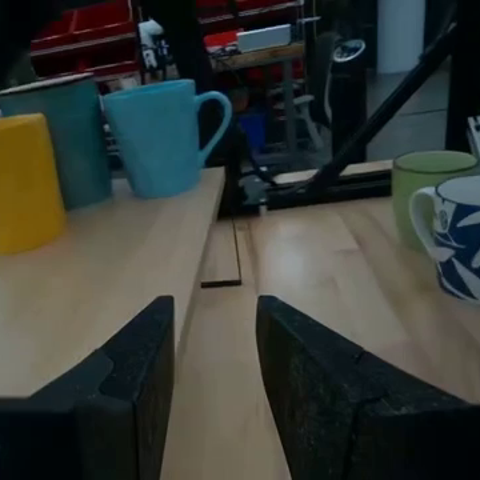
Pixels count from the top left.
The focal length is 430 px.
<question>Suppose the image is cut in two down the middle and only the left piece is saved. Is the teal-blue mug seen at (63, 98) in the saved piece?</question>
<answer>yes</answer>
<question>In a 1x2 grid whose cells are indexed by decreasing x, which cell contains the teal-blue mug seen at (63, 98), column 1 or column 0?</question>
<answer>column 1</answer>
